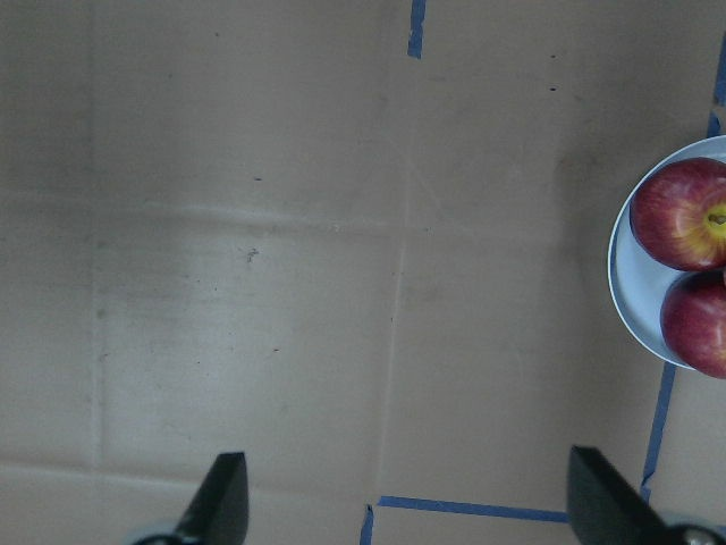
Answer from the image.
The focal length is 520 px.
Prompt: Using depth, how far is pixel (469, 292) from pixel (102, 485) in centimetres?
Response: 36.1 cm

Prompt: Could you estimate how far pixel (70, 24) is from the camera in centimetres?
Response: 40.0 cm

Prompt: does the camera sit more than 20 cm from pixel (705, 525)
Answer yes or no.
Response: yes

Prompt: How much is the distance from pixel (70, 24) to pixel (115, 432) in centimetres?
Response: 33.3 cm

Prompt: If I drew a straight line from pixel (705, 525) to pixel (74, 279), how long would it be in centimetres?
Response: 57.6 cm

